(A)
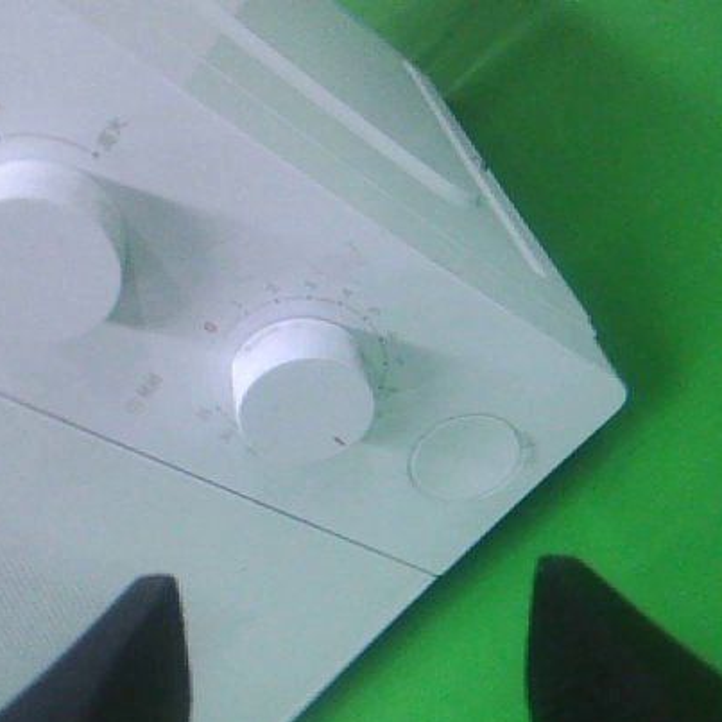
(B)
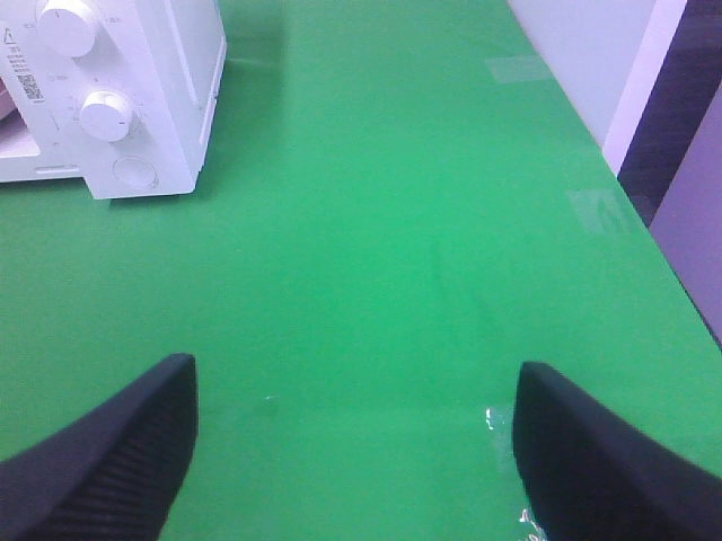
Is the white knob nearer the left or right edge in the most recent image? left
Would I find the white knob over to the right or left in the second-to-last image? left
